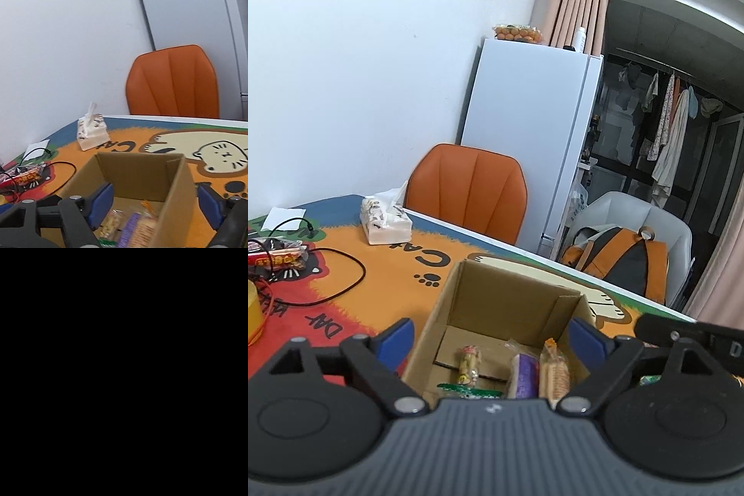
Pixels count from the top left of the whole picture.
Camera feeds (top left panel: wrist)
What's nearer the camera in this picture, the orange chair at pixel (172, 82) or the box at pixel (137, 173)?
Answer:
The box
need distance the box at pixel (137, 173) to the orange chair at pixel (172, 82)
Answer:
34.6 in
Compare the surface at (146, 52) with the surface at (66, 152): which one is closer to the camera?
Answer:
The surface at (66, 152)
